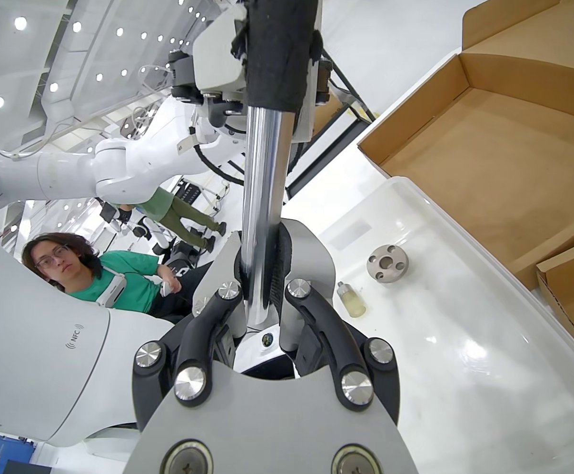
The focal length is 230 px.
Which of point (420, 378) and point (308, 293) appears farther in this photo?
point (420, 378)

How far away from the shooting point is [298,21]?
0.068m

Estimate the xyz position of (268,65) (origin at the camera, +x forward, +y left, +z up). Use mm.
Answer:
(74, 7, 58)

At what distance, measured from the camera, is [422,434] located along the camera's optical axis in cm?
22.4

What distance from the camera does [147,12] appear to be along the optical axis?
3.561m

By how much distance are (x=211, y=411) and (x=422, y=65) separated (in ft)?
7.048

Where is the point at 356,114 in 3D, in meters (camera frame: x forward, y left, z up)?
(1.305, -0.395, 0.721)

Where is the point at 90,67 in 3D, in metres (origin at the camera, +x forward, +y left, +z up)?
(3.427, 3.355, 2.873)

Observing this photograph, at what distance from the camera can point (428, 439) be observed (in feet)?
0.718

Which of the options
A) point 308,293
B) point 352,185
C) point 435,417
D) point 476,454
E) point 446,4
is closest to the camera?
point 308,293

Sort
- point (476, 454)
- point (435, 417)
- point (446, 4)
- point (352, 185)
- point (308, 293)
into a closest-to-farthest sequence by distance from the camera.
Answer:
point (308, 293), point (476, 454), point (435, 417), point (352, 185), point (446, 4)

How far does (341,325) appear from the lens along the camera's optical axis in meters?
0.074

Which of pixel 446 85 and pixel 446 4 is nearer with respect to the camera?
pixel 446 85

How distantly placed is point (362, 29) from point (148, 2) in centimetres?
379.3

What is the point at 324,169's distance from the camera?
1.920ft

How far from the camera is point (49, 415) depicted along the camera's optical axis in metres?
0.274

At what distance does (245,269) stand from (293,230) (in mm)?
29

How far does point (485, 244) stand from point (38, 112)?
545.8cm

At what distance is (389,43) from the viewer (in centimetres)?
197.5

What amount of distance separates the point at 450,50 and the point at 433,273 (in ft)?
6.236

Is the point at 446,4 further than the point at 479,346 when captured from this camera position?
Yes

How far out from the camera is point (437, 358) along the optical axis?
0.247 metres

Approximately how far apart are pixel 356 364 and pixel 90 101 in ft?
19.431
